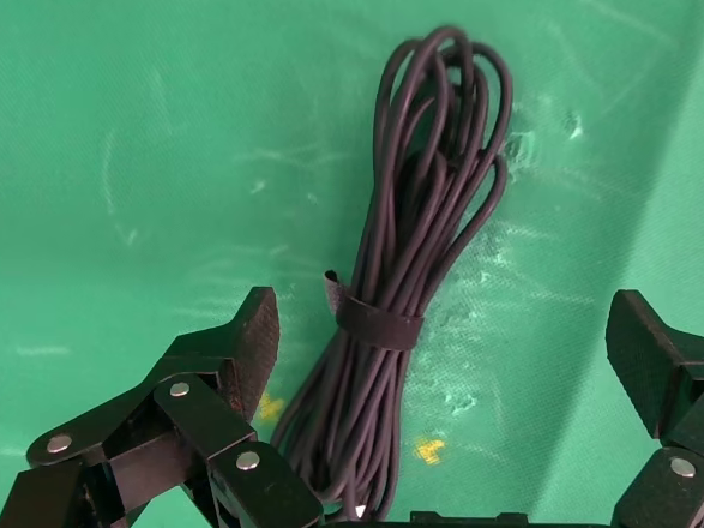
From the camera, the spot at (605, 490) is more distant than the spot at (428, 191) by 3.4 cm.
